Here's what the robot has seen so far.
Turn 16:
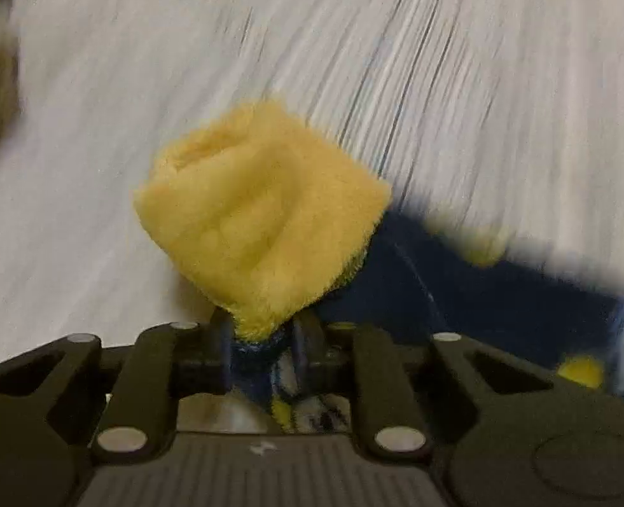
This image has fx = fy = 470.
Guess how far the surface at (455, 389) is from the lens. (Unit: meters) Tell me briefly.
That's 0.082 meters.

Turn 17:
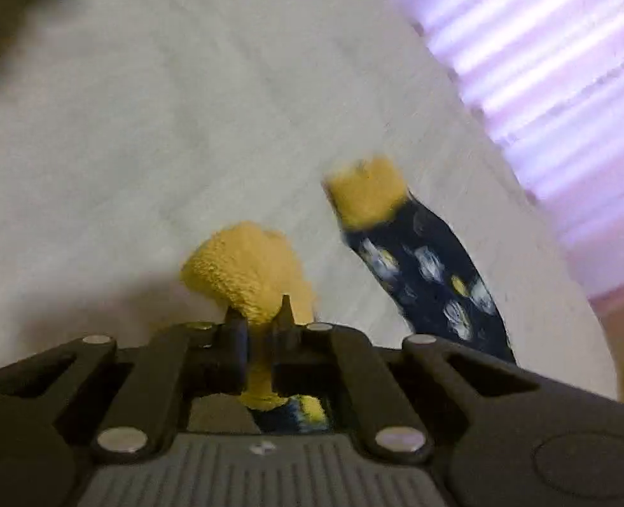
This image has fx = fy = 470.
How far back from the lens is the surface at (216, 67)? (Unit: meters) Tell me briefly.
That's 0.435 meters.

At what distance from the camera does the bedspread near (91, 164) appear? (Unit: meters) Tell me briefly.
Close to 0.305 meters.

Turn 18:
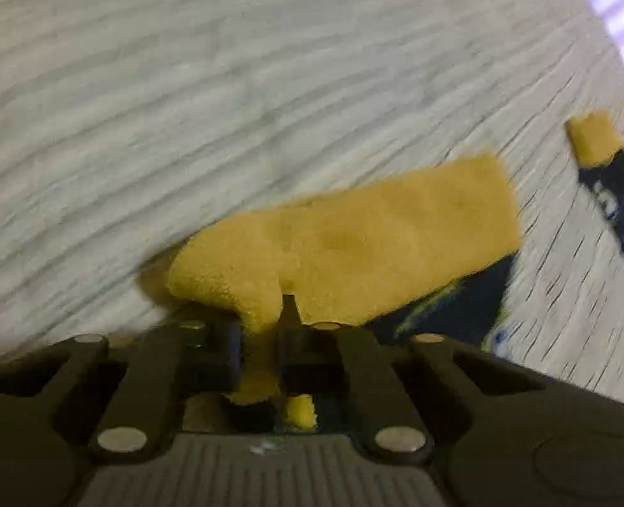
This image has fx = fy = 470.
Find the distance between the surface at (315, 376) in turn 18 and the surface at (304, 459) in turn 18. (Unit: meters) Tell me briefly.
Just about 0.039 meters.

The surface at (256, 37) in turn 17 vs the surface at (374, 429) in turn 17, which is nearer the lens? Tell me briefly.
It's the surface at (374, 429) in turn 17.

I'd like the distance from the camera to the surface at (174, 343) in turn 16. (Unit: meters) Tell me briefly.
The depth is 0.096 meters.

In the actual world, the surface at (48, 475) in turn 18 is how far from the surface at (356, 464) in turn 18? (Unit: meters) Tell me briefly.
Roughly 0.042 meters.

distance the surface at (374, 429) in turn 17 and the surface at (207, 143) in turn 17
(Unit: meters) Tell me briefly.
Roughly 0.358 meters.

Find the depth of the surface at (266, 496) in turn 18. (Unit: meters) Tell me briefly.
It's roughly 0.055 meters from the lens.

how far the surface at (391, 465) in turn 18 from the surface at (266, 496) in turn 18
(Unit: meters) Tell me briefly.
Around 0.018 meters, point to point.

